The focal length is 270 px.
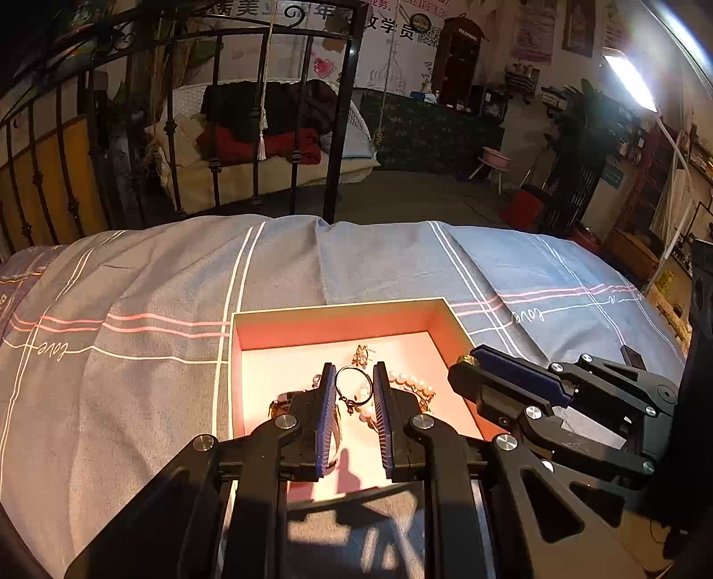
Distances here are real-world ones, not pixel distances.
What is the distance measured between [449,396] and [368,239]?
252 mm

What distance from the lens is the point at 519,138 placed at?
2.285 metres

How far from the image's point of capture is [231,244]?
0.311m

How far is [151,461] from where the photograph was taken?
0.130 m

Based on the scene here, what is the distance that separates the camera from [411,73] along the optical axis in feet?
6.556

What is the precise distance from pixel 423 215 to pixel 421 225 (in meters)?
1.324

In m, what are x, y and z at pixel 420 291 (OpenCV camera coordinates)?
(0.080, -0.011, 0.332)

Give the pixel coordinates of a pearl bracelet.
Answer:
(412, 385)

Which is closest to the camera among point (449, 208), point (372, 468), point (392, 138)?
point (372, 468)

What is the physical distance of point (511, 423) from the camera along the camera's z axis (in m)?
0.089

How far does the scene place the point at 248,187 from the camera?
1.047m

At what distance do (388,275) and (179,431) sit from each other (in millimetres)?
285

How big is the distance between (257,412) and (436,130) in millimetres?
2698

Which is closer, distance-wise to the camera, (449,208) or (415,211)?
(415,211)

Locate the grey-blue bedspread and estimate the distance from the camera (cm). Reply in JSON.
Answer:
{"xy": [134, 379], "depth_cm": 17.4}

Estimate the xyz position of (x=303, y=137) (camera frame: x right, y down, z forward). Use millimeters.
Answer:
(-253, -789, 1144)

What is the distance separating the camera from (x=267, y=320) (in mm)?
217

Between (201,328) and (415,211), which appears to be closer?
(201,328)

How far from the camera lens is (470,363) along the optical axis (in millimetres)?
128

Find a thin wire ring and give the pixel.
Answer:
(352, 384)
